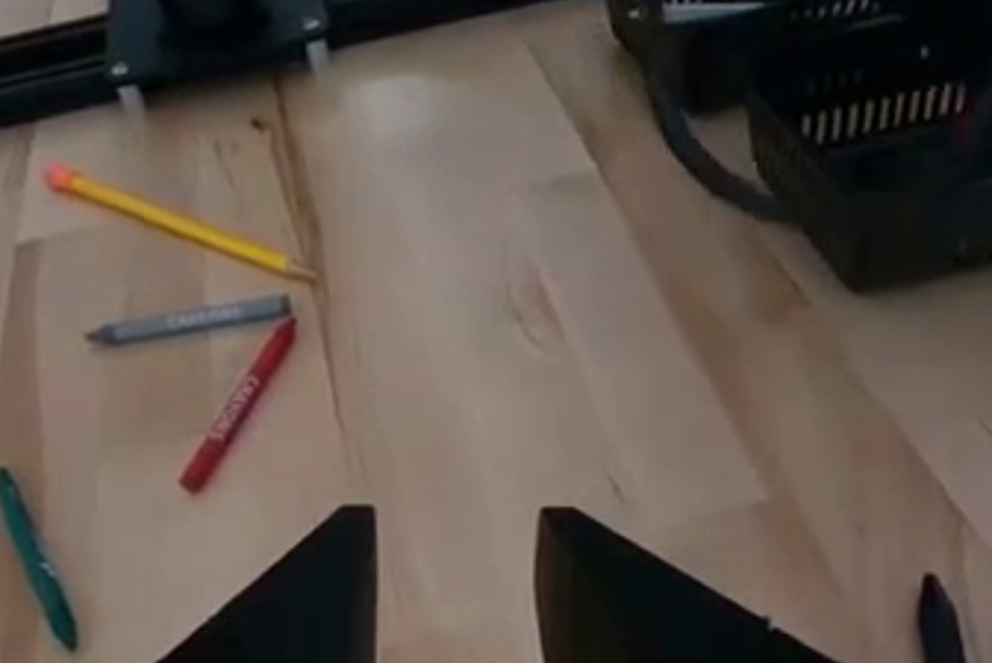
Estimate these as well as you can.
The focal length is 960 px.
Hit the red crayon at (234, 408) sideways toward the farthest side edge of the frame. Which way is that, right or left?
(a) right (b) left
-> a
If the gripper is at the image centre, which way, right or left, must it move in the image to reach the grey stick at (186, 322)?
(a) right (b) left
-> b
